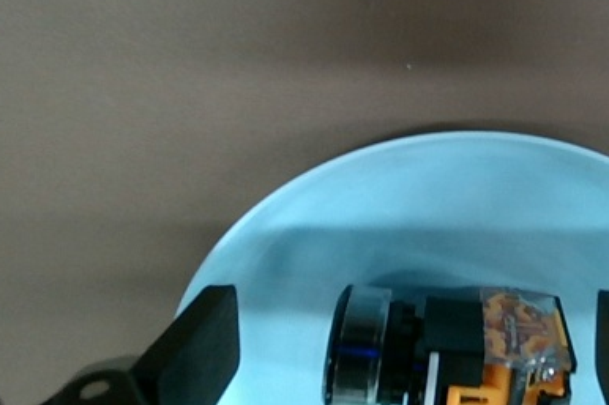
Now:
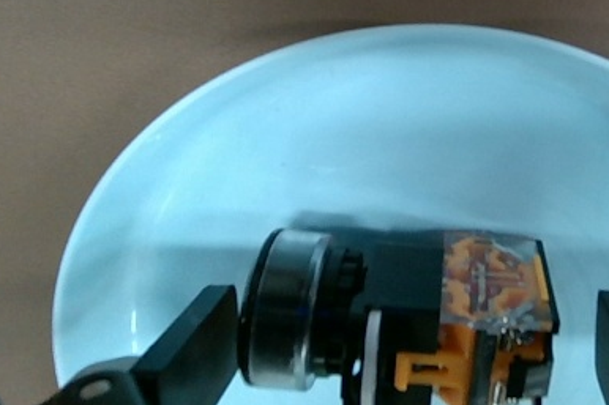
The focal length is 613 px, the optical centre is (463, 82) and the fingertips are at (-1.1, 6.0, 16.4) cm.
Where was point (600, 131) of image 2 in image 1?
[605, 209]
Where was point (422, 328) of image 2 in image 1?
[470, 367]
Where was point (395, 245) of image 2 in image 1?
[442, 299]
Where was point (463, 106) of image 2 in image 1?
[498, 189]
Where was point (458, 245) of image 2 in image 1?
[492, 299]
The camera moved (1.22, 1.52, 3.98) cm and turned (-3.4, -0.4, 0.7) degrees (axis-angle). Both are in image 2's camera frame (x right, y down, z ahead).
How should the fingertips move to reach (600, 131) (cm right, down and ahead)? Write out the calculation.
In image 1: (605, 209)
Lens distortion: small
With the camera's turn undone = (605, 209) rotated by (3.4, 0.4, -0.7) degrees = (609, 170)
Parallax in y = 170 - 131 = 39 px
Pixels from centre = 170 - 82 = 88 px
Depth = (focal length * move down - pixels from centre * move ahead) / parallax = (613 * 1.52 - 88 * 3.98) / 39 = (931.76 - 350.24) / 39 = 581.52 / 39 = 14.9 cm
Right of the camera = (x - centre x) * depth / focal length = (600 - 463) * 14.9 / 613 = 3.3 cm
Down from the camera = (y - centre y) * depth / focal length = (131 - 82) * 14.9 / 613 = 1.2 cm
From the fingertips = (right, down, depth) - fingertips = (3.3, 1.2, 14.9) - (-1.1, 6.0, 16.4) = (4.4, -4.8, -1.5) cm
Between the fingers? no
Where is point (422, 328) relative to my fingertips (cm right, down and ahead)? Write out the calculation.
In image 1: (470, 367)
Lens distortion: small
With the camera's turn undone = (470, 367) rotated by (3.4, 0.4, -0.7) degrees = (477, 324)
Parallax in x = 477 - 422 = 55 px
Pixels from centre = 477 - 463 = 14 px
Depth = (focal length * move right - pixels from centre * move ahead) / parallax = (613 * 1.22 - 14 * 3.98) / 55 = (747.86 - 55.72) / 55 = 692.14 / 55 = 12.6 cm
Right of the camera = (x - centre x) * depth / focal length = (422 - 463) * 12.6 / 613 = -0.8 cm
Down from the camera = (y - centre y) * depth / focal length = (328 - 82) * 12.6 / 613 = 5.1 cm
From the fingertips = (right, down, depth) - fingertips = (-0.8, 5.1, 12.6) - (-1.1, 6.0, 16.4) = (0.3, -0.9, -3.8) cm
Between the fingers? maybe
